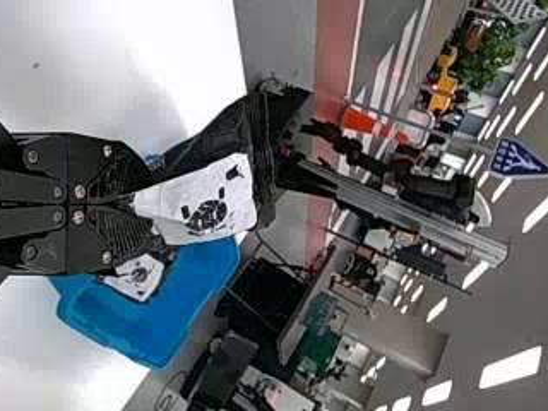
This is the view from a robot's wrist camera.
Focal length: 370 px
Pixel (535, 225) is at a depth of 513.1 centimeters.
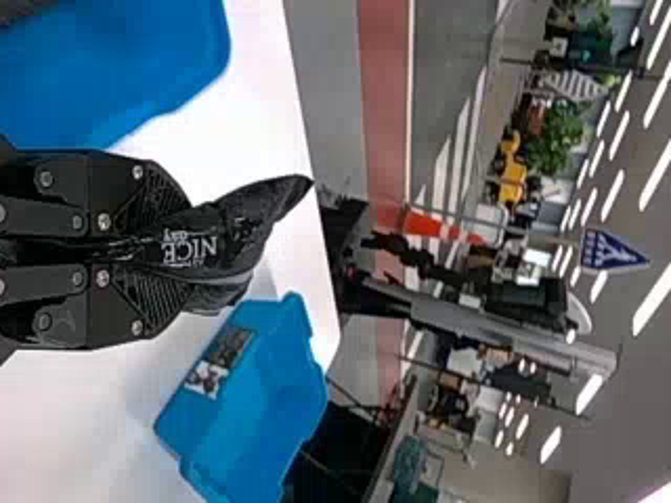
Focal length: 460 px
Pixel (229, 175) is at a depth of 50.3 centimeters.
